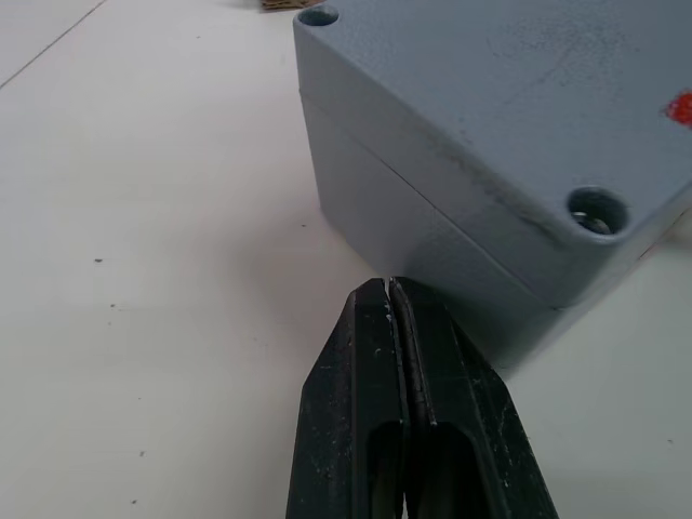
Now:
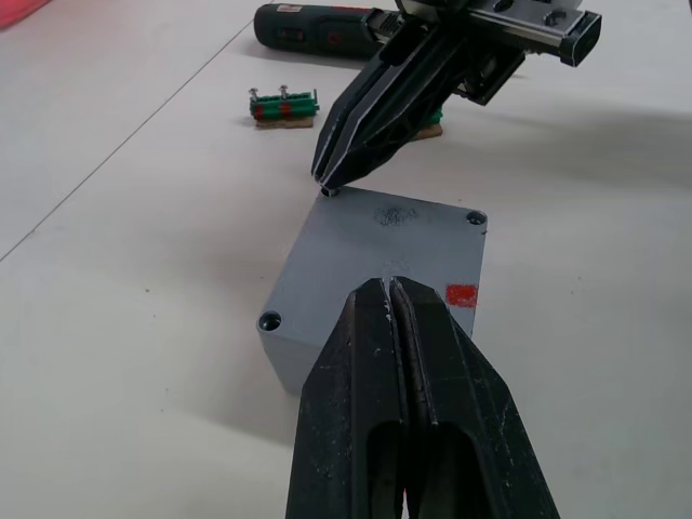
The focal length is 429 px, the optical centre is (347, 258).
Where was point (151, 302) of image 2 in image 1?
[104, 276]
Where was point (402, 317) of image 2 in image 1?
on the gripper
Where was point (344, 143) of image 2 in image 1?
out of view
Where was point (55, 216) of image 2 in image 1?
out of view
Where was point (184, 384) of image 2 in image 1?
[171, 429]
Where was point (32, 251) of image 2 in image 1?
out of view
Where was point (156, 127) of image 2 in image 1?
[105, 21]
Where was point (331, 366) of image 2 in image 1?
on the gripper
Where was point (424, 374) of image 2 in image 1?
on the gripper
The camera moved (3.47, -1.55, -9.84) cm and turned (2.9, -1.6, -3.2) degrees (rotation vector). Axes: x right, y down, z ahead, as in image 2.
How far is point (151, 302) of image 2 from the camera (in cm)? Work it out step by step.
Match in image 1: (104, 276)
Lens distortion: small
Without the rotation = (104, 276) rotated by (-2.9, 1.6, 3.2) degrees = (118, 284)
Shift in x = 118 - 151 = -33 px
Pixels from centre = 118 - 347 = -229 px
Depth = (focal length * move right - pixels from centre * move ahead) / shift = (429 * 3.47 - (-229) * (-9.84)) / (-33) = (1488.63 - 2253.36) / (-33) = -764.73 / (-33) = 23.2 cm
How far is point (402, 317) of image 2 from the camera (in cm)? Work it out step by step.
Match in image 1: it moves with the camera, so can't triangulate
Estimated depth ~ 7.7 cm
